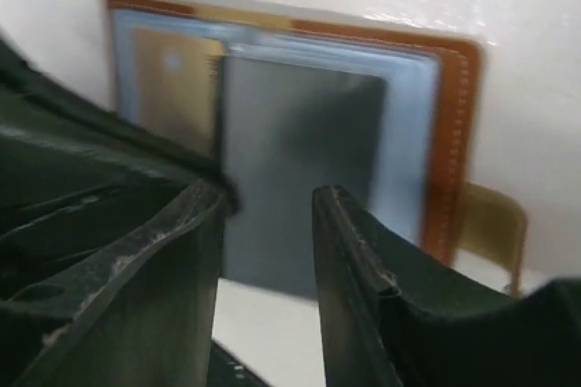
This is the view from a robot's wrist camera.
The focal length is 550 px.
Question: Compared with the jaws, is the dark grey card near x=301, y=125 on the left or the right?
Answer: right

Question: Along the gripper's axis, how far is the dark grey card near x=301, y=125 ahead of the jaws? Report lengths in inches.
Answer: approx. 1.0 inches

